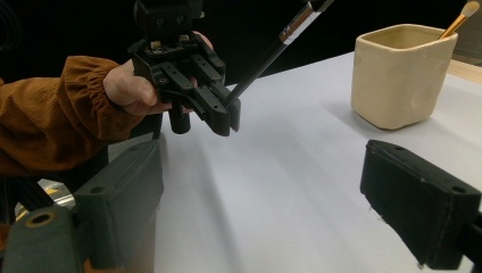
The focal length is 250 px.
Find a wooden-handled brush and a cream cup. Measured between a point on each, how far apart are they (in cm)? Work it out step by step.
Wooden-handled brush: at (462, 17), depth: about 26.0 cm
Cream cup: at (400, 74), depth: about 27.1 cm
Offset in the image plane: about 8.1 cm
Depth offset = 27.1 - 26.0 = 1.1 cm
Straight-line distance = sqrt(offset in the image plane^2 + depth offset^2) = sqrt(8.1^2 + 1.1^2) = 8.2 cm
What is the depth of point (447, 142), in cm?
28.7
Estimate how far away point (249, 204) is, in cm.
26.8
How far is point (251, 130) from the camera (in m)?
0.384
